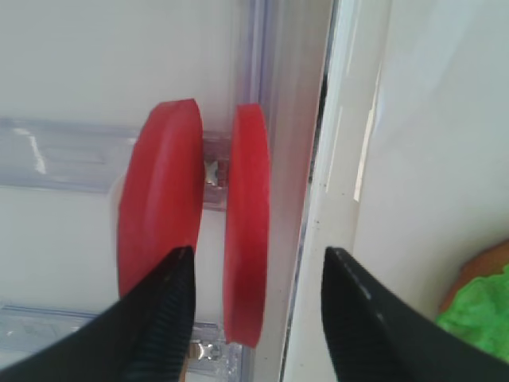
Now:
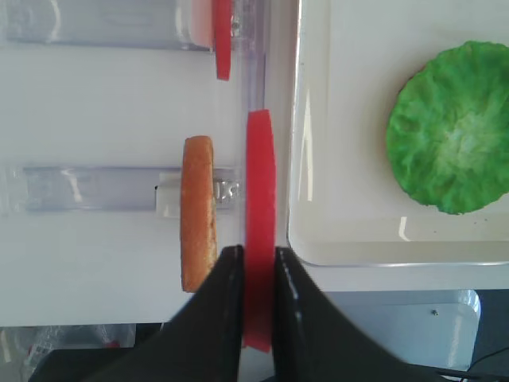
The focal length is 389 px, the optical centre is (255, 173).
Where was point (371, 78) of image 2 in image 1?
[419, 247]
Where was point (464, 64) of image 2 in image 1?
out of view
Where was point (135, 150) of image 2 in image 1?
[94, 298]
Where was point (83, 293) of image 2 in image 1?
out of view
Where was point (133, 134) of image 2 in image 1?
[89, 282]
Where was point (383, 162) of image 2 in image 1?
hidden
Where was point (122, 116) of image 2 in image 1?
[75, 263]
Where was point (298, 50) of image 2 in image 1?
[311, 206]
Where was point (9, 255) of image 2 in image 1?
out of view
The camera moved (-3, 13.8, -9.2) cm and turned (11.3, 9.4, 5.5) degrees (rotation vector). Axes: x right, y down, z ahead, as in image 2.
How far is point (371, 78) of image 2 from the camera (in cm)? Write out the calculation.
In image 1: (419, 247)
Lens distortion: small
Without the rotation = (419, 247) rotated by (-11.3, -9.4, -5.5) degrees = (364, 311)
Parallax in y = 311 - 78 = 233 px
Pixels from centre = 311 - 173 = 138 px
Depth = (focal length * move down - pixels from centre * move ahead) / parallax = (389 * 13.8 - 138 * (-9.2)) / 233 = (5368.2 - (-1269.6)) / 233 = 6637.8 / 233 = 28.5 cm
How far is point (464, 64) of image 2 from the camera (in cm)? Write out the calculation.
In image 1: out of view, so can't triangulate
Depth by eye ~ 26.9 cm
